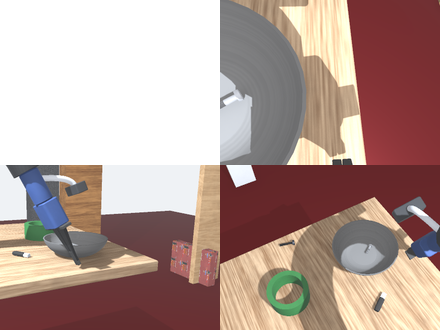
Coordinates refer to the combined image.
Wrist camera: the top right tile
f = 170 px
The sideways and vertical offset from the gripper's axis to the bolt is 3.9 inches to the left and 2.3 inches up.
